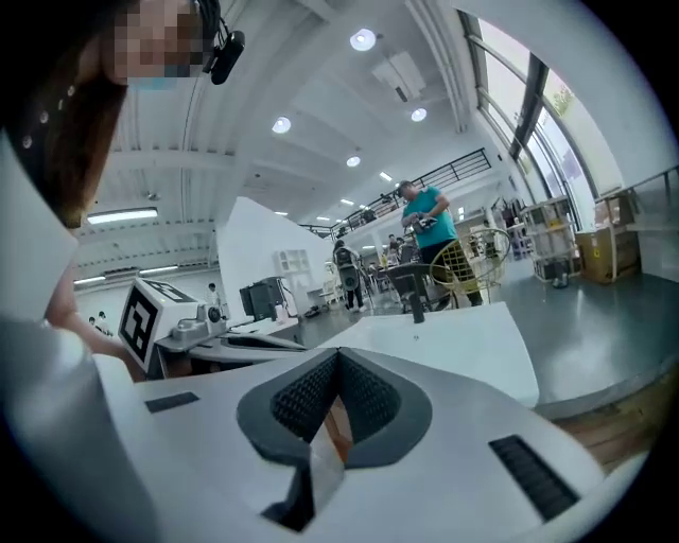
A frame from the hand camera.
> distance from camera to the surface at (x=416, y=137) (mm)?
4590 millimetres
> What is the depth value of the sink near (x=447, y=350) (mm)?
313 millimetres
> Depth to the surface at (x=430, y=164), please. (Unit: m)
4.843 metres
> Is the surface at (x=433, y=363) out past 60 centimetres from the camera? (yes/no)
no
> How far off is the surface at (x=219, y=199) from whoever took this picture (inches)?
88.2 inches
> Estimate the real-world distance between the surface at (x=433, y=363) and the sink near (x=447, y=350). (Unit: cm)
5.7 centimetres
